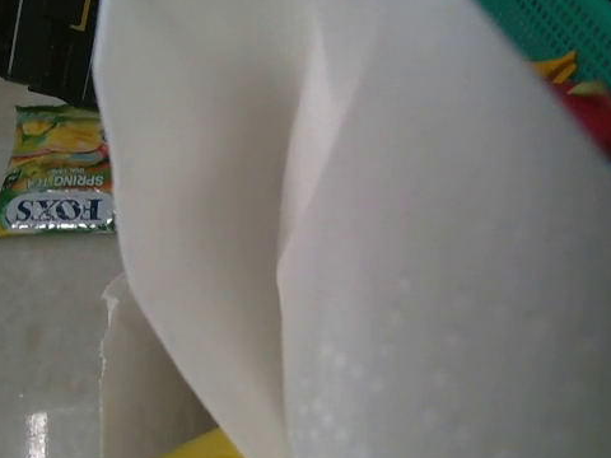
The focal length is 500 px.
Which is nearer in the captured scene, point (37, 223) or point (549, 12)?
point (37, 223)

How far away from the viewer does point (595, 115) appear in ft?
1.375

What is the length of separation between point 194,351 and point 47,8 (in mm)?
138

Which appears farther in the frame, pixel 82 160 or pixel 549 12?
pixel 549 12

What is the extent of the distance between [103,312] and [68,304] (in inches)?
1.29

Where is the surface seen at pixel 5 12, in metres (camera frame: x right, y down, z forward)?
(-0.097, -0.070, 0.164)

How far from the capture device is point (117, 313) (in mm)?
154

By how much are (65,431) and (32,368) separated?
62mm

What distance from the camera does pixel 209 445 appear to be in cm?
7.2

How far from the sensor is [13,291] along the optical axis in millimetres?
442

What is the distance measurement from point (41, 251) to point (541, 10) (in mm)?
572

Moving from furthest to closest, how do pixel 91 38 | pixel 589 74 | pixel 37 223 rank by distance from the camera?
pixel 589 74 > pixel 37 223 > pixel 91 38

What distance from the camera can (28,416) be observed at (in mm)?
392

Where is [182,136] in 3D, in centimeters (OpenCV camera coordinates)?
(-1.7, -1.3, 7.2)

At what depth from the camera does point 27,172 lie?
47.7cm

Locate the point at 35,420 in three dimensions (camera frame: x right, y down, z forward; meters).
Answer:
(-0.211, 0.150, 0.391)

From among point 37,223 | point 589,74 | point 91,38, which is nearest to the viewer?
point 91,38

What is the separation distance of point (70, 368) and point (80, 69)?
0.321 m

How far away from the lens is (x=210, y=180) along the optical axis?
2.87 inches

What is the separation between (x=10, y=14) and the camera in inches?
6.26

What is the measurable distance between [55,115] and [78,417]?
294mm

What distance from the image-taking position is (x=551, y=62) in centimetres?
49.7
